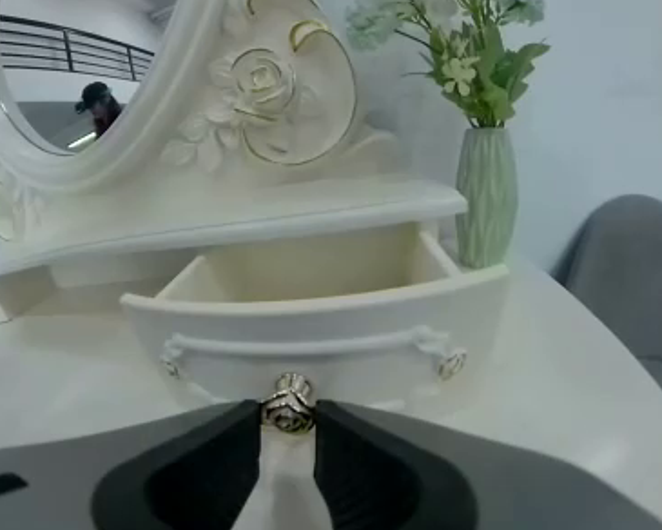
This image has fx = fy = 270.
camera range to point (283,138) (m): 0.242
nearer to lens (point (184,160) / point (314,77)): point (314,77)
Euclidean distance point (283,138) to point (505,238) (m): 0.222
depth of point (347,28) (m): 0.152
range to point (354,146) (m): 0.247
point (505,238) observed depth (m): 0.234
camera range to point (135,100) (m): 0.216
